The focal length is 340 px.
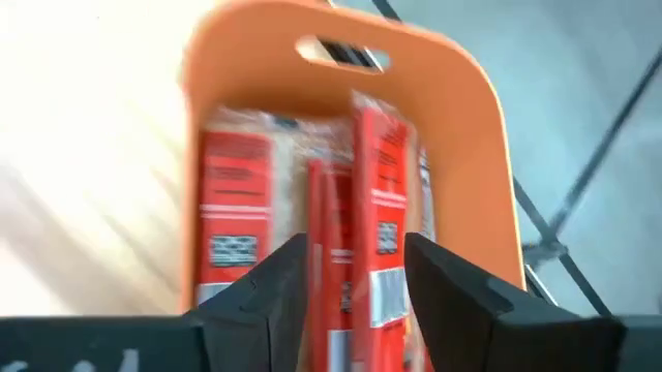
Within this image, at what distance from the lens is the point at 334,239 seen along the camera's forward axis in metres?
0.186

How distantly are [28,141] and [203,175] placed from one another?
12.5cm

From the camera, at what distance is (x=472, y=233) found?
0.215 m

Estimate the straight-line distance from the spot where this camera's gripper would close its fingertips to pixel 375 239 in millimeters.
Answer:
53

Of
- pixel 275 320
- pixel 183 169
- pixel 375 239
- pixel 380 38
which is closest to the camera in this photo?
pixel 275 320

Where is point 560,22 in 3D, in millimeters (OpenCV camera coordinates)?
(1407, -1006, 2018)

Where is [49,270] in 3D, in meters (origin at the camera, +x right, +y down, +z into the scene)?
(-0.168, 0.050, 0.200)

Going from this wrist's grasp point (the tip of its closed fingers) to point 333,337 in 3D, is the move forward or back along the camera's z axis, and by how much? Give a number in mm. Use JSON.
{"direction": "forward", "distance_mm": 64}

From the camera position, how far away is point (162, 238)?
0.745 ft

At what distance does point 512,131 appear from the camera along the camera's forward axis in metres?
1.676

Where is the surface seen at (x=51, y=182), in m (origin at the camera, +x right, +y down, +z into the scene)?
(-0.174, -0.003, 0.208)

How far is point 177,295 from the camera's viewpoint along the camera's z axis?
8.82 inches

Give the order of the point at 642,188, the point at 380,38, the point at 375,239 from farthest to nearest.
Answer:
the point at 642,188 → the point at 380,38 → the point at 375,239

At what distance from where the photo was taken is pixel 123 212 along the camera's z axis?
22.1 cm

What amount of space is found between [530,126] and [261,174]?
1.916m

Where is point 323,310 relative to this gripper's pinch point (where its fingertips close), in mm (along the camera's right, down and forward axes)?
(-13, 47, 69)

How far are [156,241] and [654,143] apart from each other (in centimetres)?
299.6

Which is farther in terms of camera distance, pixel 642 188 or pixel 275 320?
pixel 642 188

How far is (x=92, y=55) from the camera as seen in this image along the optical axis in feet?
0.757

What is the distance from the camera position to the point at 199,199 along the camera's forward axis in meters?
0.180

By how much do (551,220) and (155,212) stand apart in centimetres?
189.5

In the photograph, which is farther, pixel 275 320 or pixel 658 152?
pixel 658 152

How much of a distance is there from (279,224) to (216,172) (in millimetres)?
46

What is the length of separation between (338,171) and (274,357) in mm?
136

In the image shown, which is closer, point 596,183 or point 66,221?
point 66,221

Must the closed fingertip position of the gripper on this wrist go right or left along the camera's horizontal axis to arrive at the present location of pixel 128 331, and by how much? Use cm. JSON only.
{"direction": "left", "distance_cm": 3.1}

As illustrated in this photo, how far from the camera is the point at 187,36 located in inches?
10.20
